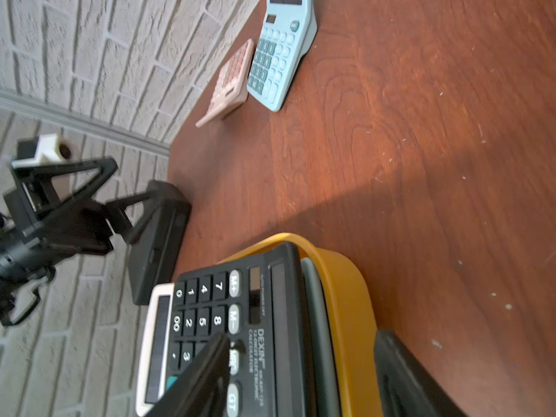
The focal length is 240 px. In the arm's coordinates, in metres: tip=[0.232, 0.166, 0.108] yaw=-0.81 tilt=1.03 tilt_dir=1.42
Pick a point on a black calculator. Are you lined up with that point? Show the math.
Black calculator: at (244, 298)
Going straight down, the gripper lands at: (306, 345)
Error right in the picture ≈ -0.073 m
Error up in the picture ≈ 0.013 m
Picture right, in the arm's axes = (cos(yaw), sin(yaw)) = (cos(-0.81), sin(-0.81)) = (0.689, -0.724)
Picture up, in the arm's axes = (-sin(yaw), cos(yaw)) = (0.724, 0.689)
Move = error right × picture right + error up × picture up = -0.073 × (0.689, -0.724) + 0.013 × (0.724, 0.689) = (-0.041, 0.062) m
Target = tip + move = (0.232, 0.166) + (-0.041, 0.062) = (0.191, 0.228) m
Distance to move = √((-0.041)² + 0.062²) = 0.074 m
Lined up (within 0.02 m)? 0.074 ≥ 0.02, so no
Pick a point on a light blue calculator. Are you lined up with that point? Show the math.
Light blue calculator: at (289, 28)
Going straight down, the gripper lands at: (306, 345)
Error right in the picture ≈ -0.106 m
Error up in the picture ≈ 0.312 m
Picture right, in the arm's axes = (cos(yaw), sin(yaw)) = (cos(-0.81), sin(-0.81)) = (0.689, -0.724)
Picture up, in the arm's axes = (-sin(yaw), cos(yaw)) = (0.724, 0.689)
Move = error right × picture right + error up × picture up = -0.106 × (0.689, -0.724) + 0.312 × (0.724, 0.689) = (0.153, 0.292) m
Target = tip + move = (0.232, 0.166) + (0.153, 0.292) = (0.385, 0.458) m
Distance to move = √(0.153² + 0.292²) = 0.330 m
Lined up (within 0.02 m)? 0.330 ≥ 0.02, so no
